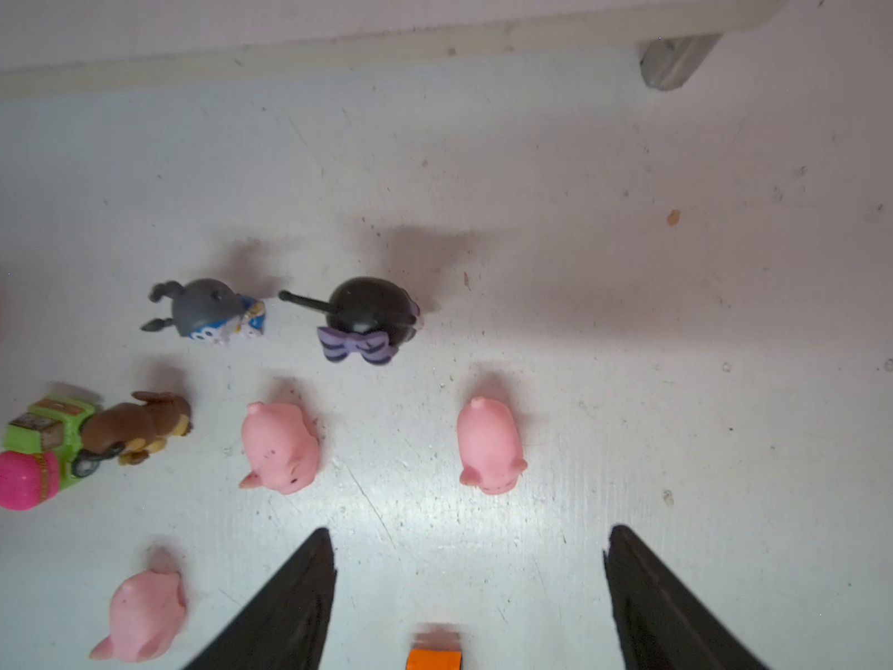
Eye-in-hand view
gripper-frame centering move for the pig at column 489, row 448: right 9 mm / down 40 mm
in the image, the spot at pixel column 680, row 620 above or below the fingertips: below
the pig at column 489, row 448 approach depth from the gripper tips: 78 mm
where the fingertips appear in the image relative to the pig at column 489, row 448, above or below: below
